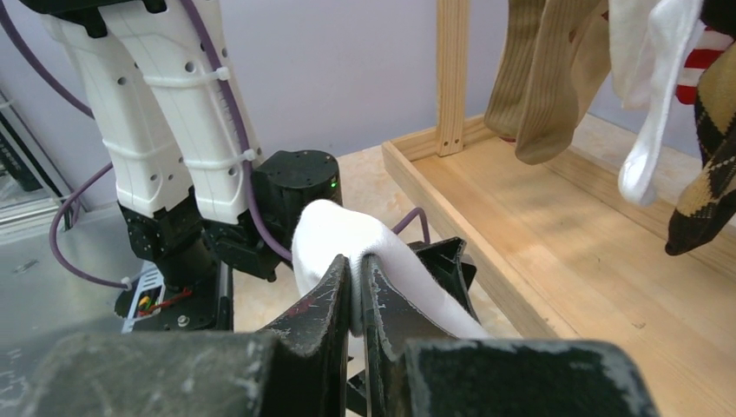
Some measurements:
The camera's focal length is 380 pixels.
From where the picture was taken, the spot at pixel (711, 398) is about 29.7 centimetres away.
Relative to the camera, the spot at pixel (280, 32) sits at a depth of 66.3 centimetres.
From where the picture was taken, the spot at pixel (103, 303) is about 50.2 centimetres away.
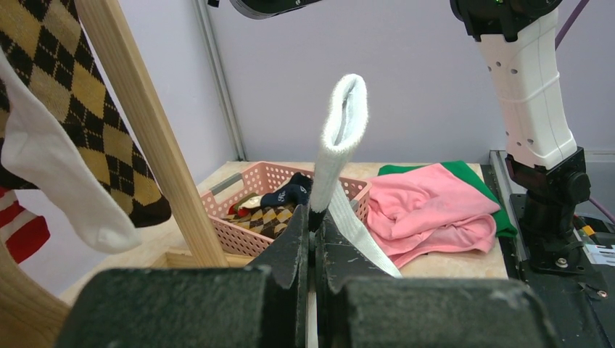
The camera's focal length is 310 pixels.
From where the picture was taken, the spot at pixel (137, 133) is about 38.2 centimetres away.
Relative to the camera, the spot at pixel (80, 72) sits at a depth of 25.6 centimetres.
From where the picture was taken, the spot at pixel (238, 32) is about 85.2 centimetres away.
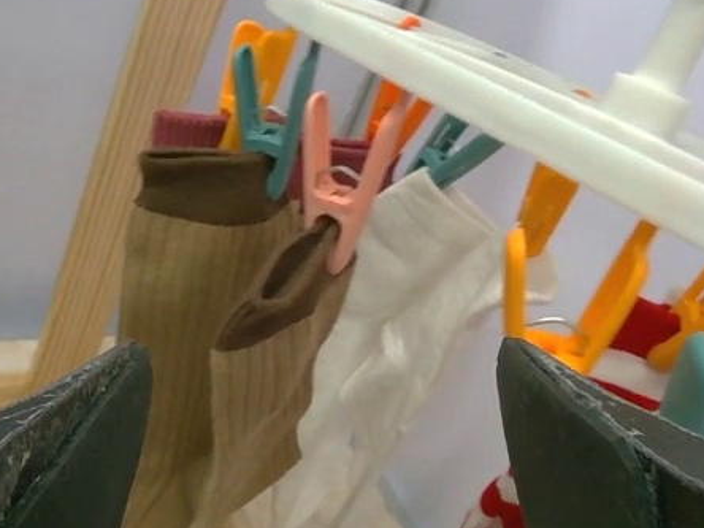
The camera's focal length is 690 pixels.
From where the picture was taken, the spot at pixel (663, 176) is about 14.1 centimetres away.
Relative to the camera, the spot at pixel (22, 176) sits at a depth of 63.8 centimetres.
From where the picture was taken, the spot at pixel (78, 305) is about 53.1 centimetres away.
